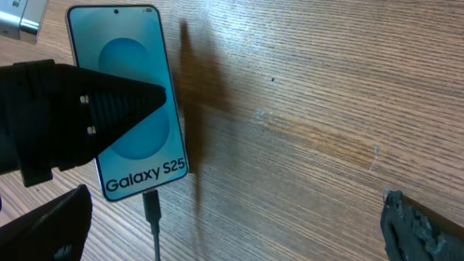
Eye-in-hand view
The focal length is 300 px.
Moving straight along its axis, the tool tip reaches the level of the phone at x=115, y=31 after 15 cm.
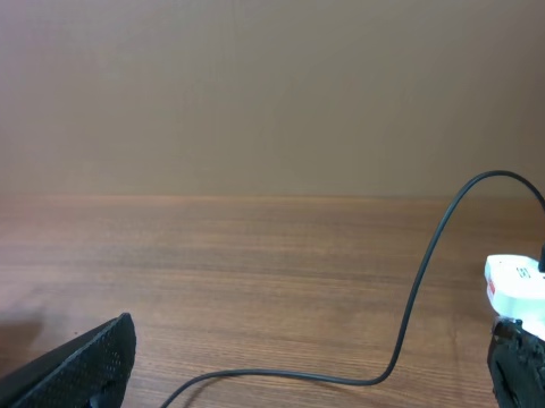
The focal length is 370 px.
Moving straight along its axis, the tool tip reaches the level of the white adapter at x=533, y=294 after 17 cm.
